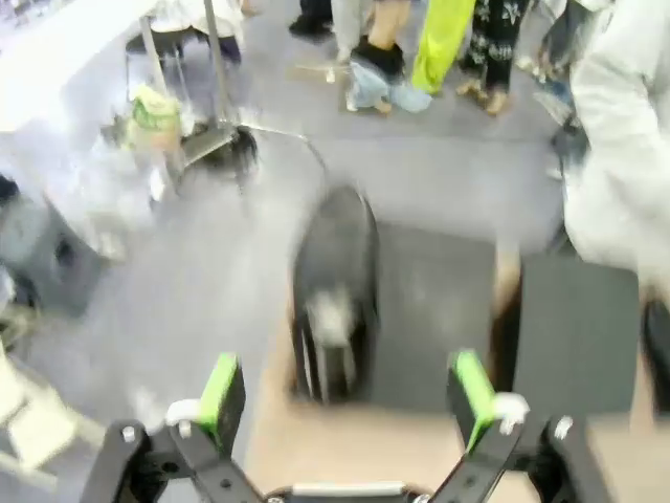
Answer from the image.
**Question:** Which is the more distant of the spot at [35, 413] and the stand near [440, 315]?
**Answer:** The spot at [35, 413]

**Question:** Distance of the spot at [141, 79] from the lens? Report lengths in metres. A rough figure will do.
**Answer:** About 1.86 metres

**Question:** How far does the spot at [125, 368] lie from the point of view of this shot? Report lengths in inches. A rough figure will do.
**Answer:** About 51 inches

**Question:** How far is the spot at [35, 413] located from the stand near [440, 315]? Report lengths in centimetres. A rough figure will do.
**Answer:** About 132 centimetres

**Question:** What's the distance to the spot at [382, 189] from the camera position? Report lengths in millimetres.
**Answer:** About 1780 millimetres

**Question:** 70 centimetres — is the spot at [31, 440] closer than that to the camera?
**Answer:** Nope

